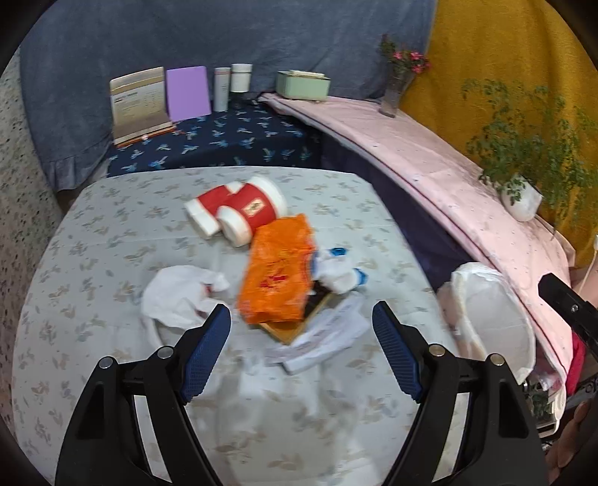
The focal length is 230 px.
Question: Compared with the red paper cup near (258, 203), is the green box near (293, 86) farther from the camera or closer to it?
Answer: Farther

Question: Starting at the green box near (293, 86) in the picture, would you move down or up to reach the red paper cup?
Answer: Down

